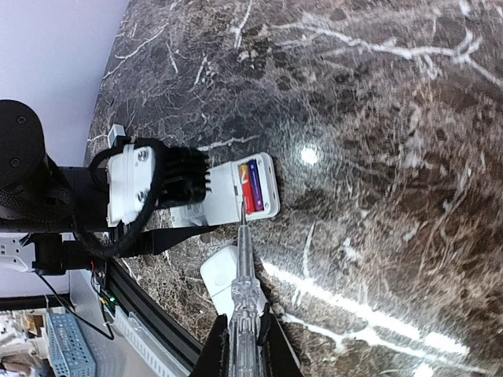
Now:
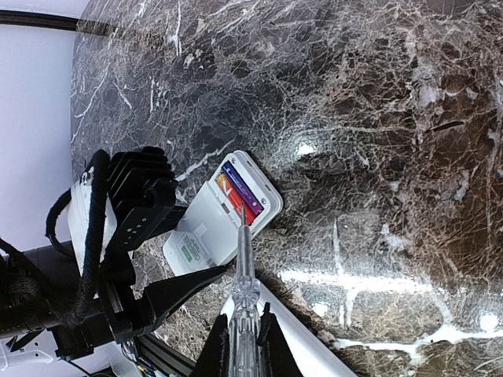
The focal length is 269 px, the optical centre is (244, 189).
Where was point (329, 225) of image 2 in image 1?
[308, 224]
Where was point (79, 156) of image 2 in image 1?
[108, 94]
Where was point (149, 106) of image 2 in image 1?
[195, 78]
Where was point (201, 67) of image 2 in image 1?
[252, 66]
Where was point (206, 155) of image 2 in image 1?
[232, 139]
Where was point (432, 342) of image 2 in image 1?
[355, 338]
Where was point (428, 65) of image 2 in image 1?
[421, 139]
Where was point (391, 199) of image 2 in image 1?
[358, 222]
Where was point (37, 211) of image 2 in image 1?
[51, 130]
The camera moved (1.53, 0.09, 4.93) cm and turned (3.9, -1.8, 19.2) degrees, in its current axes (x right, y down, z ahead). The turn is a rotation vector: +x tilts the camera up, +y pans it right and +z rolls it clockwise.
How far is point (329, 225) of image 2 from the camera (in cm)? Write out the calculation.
Same point in image 1: (308, 224)
Lens distortion: small
With the camera's turn undone = (308, 224) rotated by (-3.9, 1.8, -19.2) degrees = (329, 218)
Shift in y = 218 - 225 = -7 px, too small to triangulate
Depth by eye ≈ 15.6 cm
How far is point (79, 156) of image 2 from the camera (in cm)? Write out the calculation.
Same point in image 1: (108, 94)
Lens distortion: too large to triangulate
Depth by eye ≈ 49.8 cm
